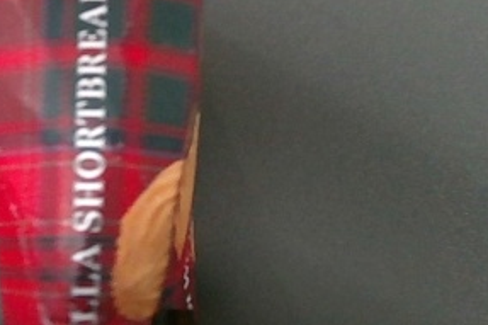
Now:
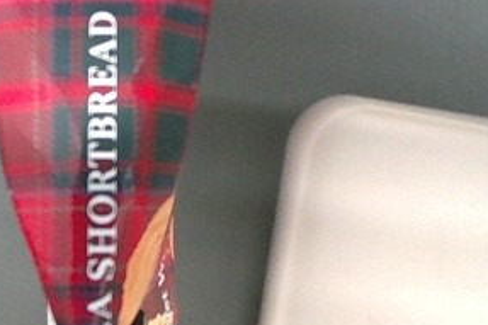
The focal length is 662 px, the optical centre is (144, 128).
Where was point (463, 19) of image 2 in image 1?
out of view
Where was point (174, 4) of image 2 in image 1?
moved
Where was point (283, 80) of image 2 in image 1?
out of view
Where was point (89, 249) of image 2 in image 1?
moved
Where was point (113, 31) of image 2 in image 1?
moved
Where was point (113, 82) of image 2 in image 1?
moved
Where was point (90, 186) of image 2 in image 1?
moved
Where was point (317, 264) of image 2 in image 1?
out of view
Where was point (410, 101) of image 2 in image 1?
out of view
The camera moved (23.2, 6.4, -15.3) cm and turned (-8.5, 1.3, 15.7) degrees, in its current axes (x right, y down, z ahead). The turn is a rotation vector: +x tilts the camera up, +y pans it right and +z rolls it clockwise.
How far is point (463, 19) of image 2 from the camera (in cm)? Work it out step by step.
Match in image 1: out of view, so can't triangulate
Estimated depth ≈ 39.0 cm
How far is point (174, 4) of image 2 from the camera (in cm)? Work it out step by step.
Match in image 1: it moved, so can't triangulate
Estimated depth ≈ 10.8 cm
